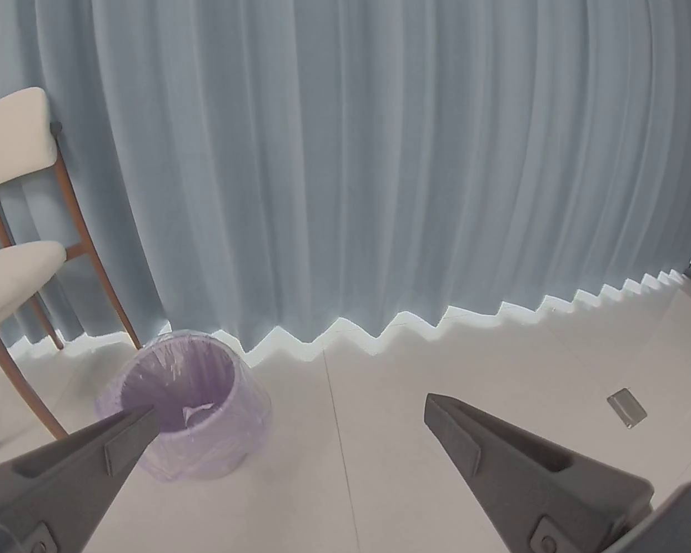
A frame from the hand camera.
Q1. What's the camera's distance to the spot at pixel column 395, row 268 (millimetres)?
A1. About 771 mm from the camera.

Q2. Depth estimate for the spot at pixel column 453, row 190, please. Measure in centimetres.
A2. That's 65.7 cm.

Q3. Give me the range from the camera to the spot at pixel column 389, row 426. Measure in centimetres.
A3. The camera is 64.6 cm from the spot at pixel column 389, row 426.

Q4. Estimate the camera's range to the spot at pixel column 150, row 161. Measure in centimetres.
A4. Estimated at 50.5 cm.

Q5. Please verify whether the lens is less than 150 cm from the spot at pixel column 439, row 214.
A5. yes

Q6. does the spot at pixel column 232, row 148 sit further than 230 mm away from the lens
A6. yes

